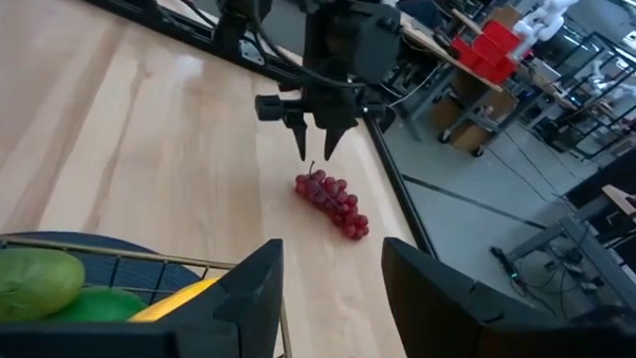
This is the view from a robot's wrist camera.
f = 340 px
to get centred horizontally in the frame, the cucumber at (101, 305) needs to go right.
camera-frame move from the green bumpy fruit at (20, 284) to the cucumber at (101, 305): 0.8 inches right, 0.8 inches down and 1.2 inches forward
